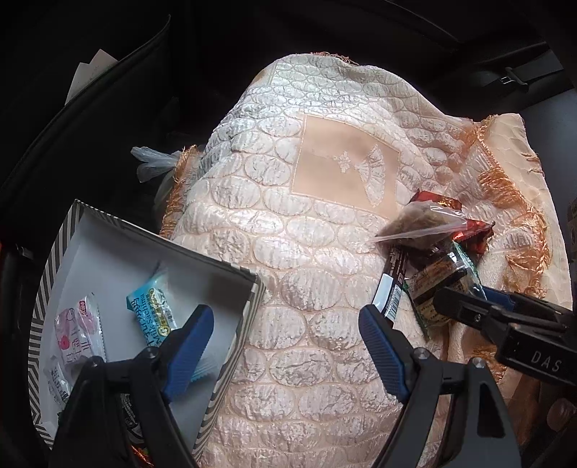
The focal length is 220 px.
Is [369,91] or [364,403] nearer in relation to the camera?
[364,403]

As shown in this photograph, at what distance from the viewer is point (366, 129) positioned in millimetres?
223

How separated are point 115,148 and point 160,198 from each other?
16.1 centimetres

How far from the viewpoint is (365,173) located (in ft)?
0.748

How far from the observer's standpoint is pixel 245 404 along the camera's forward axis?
0.121 metres

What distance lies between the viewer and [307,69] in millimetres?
278

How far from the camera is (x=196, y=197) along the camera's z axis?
0.181m

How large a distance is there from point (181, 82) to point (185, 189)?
328mm

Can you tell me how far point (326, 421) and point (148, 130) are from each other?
1.647ft

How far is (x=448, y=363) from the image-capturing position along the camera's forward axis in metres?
0.061

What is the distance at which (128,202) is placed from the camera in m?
0.340

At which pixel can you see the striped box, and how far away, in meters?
(234,344), 0.107 meters

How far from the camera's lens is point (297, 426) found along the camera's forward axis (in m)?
0.117

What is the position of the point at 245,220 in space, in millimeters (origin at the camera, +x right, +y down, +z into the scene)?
(-31, -21, 173)

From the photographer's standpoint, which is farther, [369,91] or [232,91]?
[232,91]

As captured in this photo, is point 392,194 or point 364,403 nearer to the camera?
point 364,403

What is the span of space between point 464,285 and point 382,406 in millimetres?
116

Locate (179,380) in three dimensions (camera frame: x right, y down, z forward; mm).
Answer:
(-39, 50, 65)
